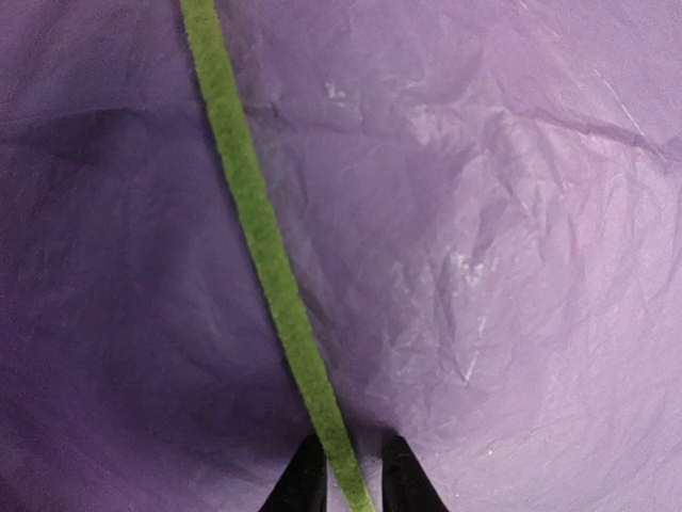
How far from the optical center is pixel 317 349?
8.0cm

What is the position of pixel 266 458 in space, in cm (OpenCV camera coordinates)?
(-2.3, 5.4, 8.9)

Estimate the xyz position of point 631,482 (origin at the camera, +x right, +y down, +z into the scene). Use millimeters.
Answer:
(121, 93, 102)

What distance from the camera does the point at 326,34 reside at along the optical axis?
6.2 cm

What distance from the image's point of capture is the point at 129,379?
82 millimetres

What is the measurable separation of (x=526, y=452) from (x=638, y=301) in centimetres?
5.7

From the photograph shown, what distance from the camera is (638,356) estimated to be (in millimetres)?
84

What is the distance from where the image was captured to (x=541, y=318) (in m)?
0.079

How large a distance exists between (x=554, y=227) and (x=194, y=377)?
0.094 m

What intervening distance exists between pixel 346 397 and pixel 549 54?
3.67 inches

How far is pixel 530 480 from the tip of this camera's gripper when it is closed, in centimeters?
6.3

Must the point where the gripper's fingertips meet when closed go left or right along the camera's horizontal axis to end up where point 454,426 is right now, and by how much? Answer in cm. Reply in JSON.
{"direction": "right", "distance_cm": 2.7}

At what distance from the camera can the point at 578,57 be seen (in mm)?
61

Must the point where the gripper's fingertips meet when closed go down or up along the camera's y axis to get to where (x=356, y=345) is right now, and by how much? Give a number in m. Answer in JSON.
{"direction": "up", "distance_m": 0.035}

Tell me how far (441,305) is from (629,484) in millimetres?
135

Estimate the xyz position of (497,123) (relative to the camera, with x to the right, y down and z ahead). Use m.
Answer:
(0.030, -0.030, 0.066)

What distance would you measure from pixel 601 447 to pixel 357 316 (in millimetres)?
104

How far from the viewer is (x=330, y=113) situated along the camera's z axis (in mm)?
67

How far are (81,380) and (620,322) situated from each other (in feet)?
0.512

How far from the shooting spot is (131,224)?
2.85 inches

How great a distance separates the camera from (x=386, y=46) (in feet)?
0.206

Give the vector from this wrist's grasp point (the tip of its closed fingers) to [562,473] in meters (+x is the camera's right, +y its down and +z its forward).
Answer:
(0.073, 0.019, 0.004)
